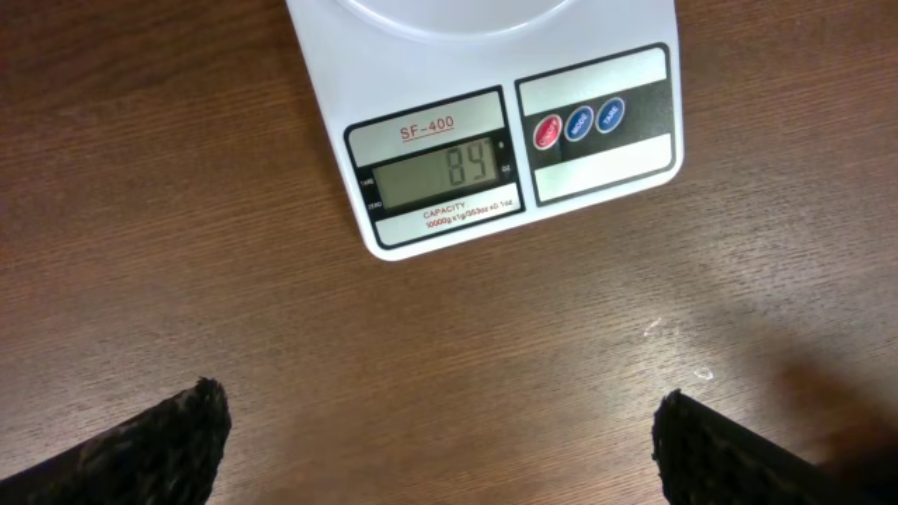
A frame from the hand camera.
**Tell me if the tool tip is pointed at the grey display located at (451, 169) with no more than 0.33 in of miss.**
no

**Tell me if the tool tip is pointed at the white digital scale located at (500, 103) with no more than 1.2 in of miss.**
no

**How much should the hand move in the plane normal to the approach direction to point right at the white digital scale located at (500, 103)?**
right 21 mm and up 45 mm

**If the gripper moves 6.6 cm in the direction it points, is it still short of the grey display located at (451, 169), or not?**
yes

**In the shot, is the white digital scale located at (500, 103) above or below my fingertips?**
above

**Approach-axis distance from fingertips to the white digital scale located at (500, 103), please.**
128 mm

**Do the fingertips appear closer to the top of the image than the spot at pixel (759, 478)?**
yes

